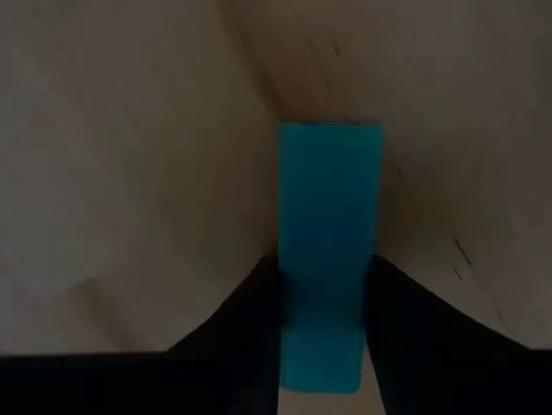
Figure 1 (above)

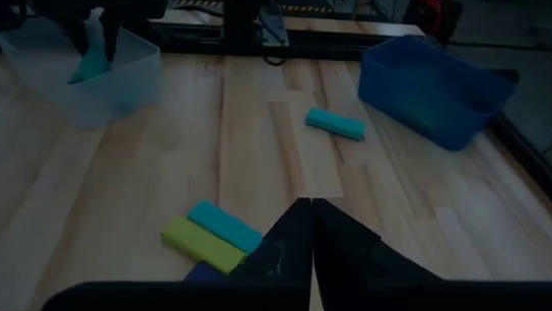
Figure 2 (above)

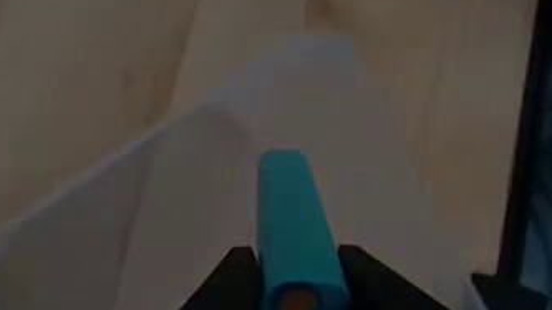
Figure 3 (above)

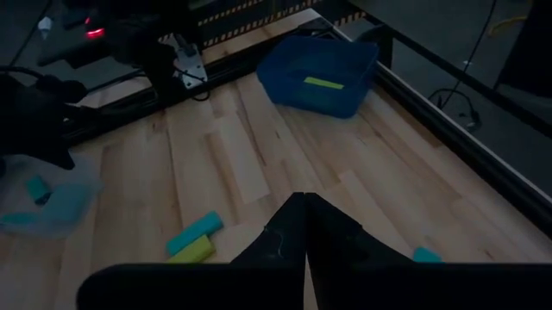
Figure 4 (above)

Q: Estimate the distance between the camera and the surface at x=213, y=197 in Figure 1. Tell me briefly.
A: That's 4.0 in.
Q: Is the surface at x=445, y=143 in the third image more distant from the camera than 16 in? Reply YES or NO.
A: NO
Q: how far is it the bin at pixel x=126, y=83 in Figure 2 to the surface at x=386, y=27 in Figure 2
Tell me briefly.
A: That's roughly 22.3 in.
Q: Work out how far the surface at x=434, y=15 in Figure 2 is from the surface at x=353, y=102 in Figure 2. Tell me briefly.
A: About 102.1 in apart.
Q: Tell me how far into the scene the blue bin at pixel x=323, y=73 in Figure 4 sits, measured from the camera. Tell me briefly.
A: 21.1 in or so.
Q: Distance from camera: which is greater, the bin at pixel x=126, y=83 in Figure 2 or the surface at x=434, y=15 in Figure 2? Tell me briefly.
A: The surface at x=434, y=15 in Figure 2, I'd say.
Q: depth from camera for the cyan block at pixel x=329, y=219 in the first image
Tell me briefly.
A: Its depth is about 3.7 in.
